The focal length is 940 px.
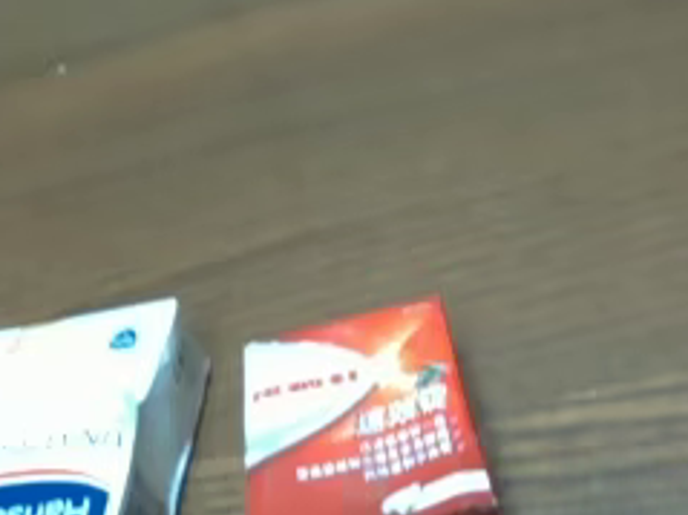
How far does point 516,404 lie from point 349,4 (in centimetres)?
33.9

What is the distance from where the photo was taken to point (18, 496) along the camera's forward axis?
0.26 meters

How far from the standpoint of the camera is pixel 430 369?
286 millimetres

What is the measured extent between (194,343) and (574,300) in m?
0.14

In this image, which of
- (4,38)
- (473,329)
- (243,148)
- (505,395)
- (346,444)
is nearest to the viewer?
(346,444)

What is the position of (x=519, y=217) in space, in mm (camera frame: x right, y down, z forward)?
(70, -16, 376)

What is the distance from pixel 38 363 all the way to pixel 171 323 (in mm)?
47

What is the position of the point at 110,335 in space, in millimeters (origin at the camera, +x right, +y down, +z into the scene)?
(-82, 27, 327)

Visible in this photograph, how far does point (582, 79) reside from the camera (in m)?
0.44

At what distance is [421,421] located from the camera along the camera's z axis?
270 millimetres

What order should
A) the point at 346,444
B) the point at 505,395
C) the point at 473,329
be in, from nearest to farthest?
the point at 346,444 → the point at 505,395 → the point at 473,329

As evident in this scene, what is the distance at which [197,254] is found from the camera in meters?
0.42

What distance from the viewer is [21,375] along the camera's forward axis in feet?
1.04

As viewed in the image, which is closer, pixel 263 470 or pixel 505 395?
pixel 263 470

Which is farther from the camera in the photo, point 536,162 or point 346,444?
point 536,162

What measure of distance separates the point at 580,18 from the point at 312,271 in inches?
8.32

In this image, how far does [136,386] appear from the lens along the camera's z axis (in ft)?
0.98

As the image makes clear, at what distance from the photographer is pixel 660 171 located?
0.38 m

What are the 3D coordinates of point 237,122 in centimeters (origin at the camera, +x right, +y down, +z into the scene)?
(-5.7, -7.3, 49.9)

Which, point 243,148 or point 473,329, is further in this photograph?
point 243,148

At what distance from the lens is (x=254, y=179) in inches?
17.78

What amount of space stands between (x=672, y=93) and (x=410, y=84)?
130mm

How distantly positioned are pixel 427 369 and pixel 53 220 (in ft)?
0.86
